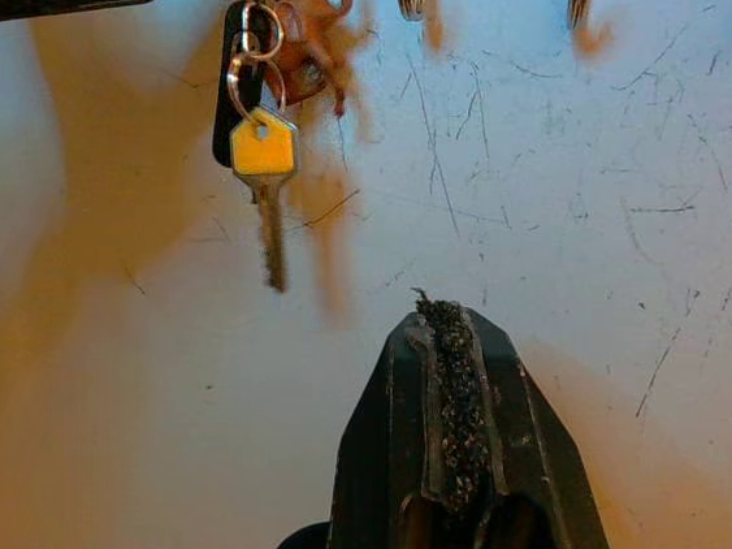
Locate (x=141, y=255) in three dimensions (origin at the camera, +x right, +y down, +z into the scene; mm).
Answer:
(-80, -7, 190)

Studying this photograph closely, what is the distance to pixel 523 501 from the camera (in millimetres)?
65

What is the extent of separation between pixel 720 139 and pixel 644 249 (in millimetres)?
29

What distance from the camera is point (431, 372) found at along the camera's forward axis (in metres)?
0.08

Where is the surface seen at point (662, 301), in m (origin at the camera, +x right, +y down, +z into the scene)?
(0.071, 0.006, 0.122)

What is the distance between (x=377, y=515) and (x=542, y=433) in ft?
0.09

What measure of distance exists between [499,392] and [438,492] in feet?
0.06

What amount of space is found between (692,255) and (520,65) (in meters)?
0.06

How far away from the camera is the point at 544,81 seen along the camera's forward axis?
0.13 m

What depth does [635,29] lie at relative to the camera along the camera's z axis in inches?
4.55

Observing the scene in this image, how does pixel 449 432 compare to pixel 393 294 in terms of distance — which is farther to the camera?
pixel 393 294

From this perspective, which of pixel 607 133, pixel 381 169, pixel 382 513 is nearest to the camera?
pixel 382 513

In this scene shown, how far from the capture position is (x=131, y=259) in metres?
0.19

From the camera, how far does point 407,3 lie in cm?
13.3

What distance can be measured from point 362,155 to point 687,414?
107mm

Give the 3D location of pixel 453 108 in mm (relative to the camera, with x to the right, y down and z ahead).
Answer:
(23, -44, 136)

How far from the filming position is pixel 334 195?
15.4 centimetres

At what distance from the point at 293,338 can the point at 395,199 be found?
0.06 m

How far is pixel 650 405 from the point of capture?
0.414 feet

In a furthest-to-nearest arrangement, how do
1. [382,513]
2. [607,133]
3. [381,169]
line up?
1. [381,169]
2. [607,133]
3. [382,513]

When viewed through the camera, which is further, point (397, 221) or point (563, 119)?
point (397, 221)

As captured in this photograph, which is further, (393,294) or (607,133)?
(393,294)

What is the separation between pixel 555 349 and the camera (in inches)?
5.25
